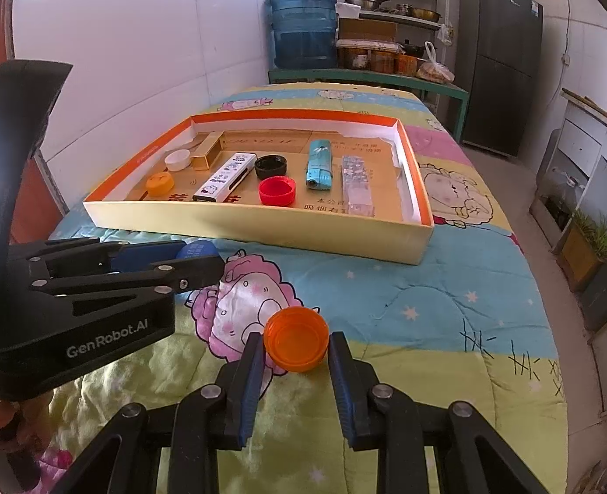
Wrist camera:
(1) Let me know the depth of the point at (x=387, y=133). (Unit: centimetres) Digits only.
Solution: 31.7
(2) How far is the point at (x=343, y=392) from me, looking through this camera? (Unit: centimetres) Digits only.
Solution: 8.0
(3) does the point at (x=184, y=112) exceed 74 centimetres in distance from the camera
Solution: No.
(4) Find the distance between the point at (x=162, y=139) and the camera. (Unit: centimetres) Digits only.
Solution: 30.2
